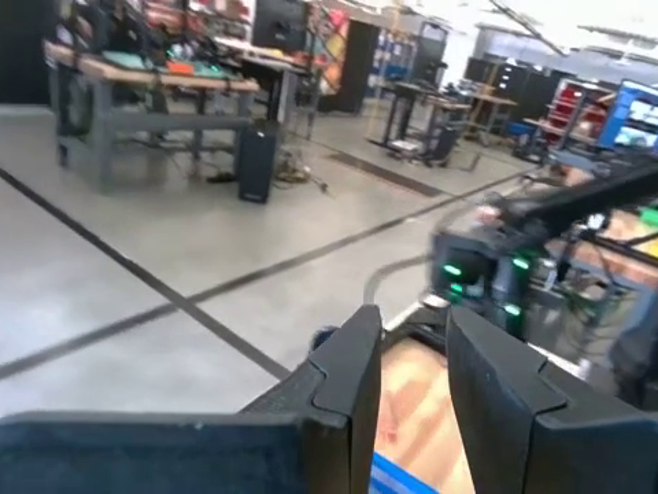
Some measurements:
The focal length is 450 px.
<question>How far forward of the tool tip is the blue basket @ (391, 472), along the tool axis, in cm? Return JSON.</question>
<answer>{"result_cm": 27.0}</answer>
